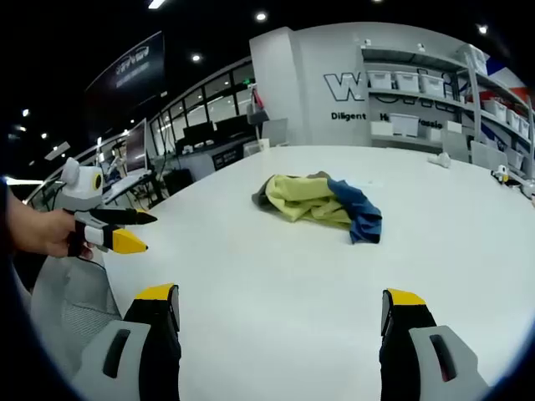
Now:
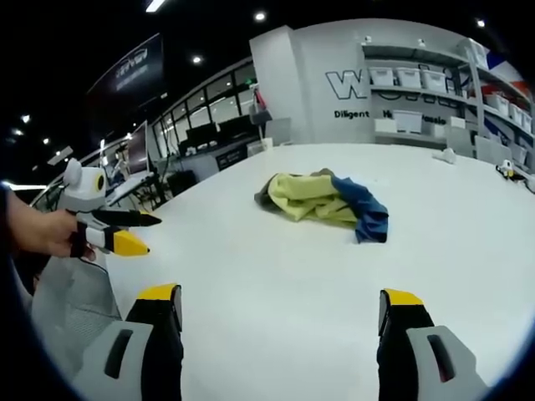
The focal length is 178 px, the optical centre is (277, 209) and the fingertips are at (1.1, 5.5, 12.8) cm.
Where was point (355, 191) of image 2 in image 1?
[350, 193]
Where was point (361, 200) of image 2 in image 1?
[355, 202]
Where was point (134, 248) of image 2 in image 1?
[133, 245]
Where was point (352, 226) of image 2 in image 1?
[347, 227]
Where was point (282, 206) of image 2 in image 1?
[280, 207]
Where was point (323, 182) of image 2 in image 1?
[320, 184]
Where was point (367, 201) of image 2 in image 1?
[361, 204]
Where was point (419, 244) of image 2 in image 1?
[412, 245]
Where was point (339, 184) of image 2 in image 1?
[335, 186]
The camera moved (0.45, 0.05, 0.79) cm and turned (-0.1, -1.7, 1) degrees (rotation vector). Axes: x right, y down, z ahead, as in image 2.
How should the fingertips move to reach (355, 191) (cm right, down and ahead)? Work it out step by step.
Match in image 1: (350, 193)
Lens distortion: small
Without the rotation = (350, 193) rotated by (0.1, 1.7, -1) degrees = (356, 191)
Shift in x = 356 - 355 = 1 px, too small to triangulate
Depth: about 27.3 cm
Right of the camera: about 12.9 cm
Down from the camera: about -3.0 cm
Offset = (right, down, depth) - fingertips = (12.9, -3.0, 27.3) - (1.1, 5.5, 12.8) = (11.8, -8.5, 14.5) cm
Between the fingers? no
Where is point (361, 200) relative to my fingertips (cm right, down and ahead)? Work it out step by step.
Match in image 1: (355, 202)
Lens distortion: small
Without the rotation = (355, 202) rotated by (0.1, 1.7, -1) degrees = (361, 200)
Shift in x = 361 - 361 = 0 px, too small to triangulate
Depth: about 28.1 cm
Right of the camera: about 14.5 cm
Down from the camera: about -1.6 cm
Offset = (right, down, depth) - fingertips = (14.5, -1.6, 28.1) - (1.1, 5.5, 12.8) = (13.4, -7.1, 15.3) cm
Between the fingers? no
